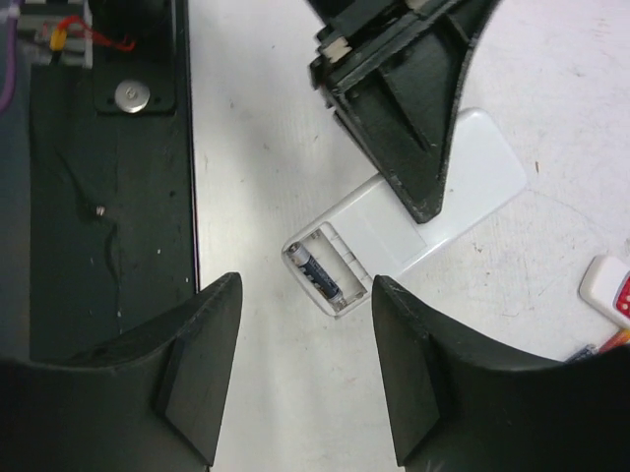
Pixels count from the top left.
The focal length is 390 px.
The separation between the fingertips and the red-and-white remote at column 608, row 285 measures 37 centimeters.
